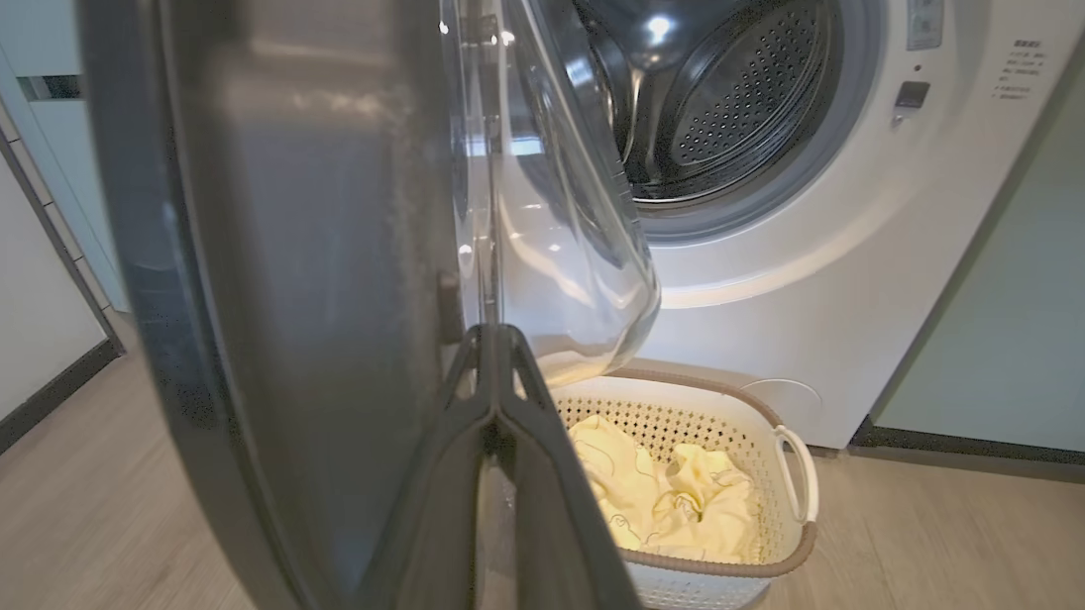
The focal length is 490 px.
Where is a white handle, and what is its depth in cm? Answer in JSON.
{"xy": [787, 436], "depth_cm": 49.8}
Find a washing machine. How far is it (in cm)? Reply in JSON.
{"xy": [817, 168], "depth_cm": 45.3}
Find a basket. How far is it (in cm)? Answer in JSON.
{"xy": [672, 408], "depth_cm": 60.5}
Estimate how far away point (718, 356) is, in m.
0.590
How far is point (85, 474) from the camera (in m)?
0.703
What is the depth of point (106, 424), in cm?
78.4
